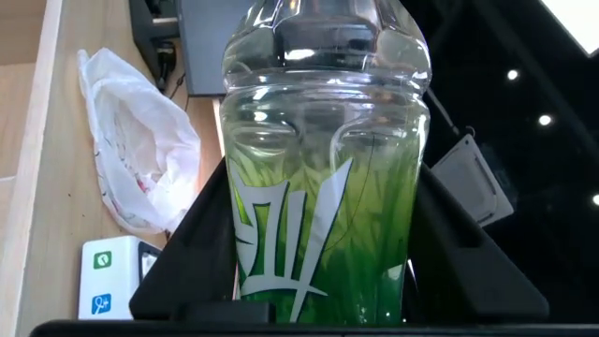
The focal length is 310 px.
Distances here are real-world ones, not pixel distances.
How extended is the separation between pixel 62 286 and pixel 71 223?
2.53 inches

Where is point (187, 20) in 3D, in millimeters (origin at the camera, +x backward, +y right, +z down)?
(-905, -332, -445)

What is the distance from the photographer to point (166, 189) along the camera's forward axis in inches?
24.95

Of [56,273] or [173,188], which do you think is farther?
[173,188]

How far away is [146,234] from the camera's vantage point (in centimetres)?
52.6

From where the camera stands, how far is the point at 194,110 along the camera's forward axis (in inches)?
37.73

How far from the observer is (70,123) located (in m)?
0.346

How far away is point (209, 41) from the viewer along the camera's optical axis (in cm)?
89.9

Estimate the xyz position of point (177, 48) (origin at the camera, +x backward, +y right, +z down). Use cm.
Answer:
(-97.7, -39.1, -38.9)

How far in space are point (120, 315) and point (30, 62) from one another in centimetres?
104.3

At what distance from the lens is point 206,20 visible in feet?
3.042

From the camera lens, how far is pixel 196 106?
3.176 feet

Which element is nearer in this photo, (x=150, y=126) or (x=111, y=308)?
(x=111, y=308)

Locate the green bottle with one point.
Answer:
[322,187]

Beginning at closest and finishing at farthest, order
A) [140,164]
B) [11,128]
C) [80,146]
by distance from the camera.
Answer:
[80,146], [140,164], [11,128]

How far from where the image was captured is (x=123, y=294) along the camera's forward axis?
0.293m

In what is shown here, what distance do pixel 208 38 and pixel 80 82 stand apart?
584 millimetres

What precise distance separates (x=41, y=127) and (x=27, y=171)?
0.051m
